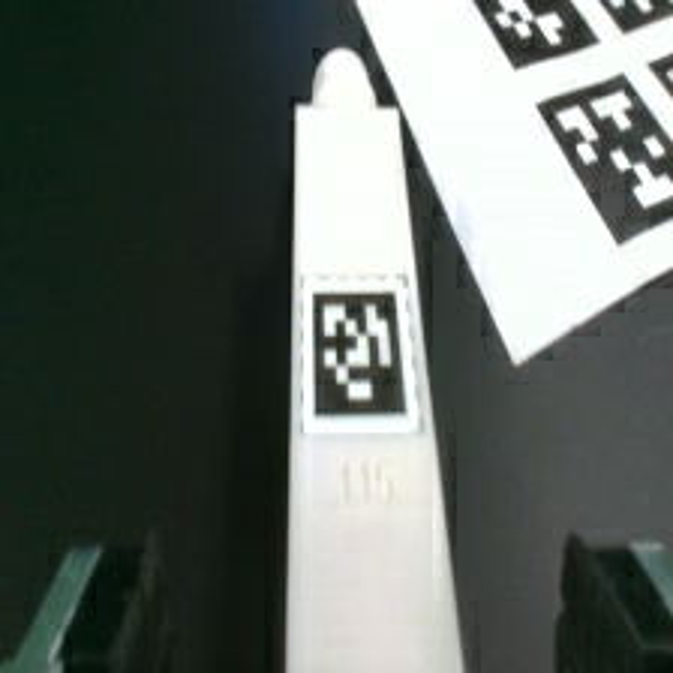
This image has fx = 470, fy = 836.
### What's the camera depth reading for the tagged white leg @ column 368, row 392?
4.1 inches

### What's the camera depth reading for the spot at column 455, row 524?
5.0 inches

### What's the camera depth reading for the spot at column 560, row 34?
8.6 inches

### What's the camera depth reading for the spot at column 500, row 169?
7.1 inches

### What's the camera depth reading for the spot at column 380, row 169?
5.3 inches

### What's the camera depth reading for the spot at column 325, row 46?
8.2 inches

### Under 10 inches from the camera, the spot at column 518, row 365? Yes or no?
Yes

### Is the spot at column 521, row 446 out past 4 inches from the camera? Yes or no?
Yes

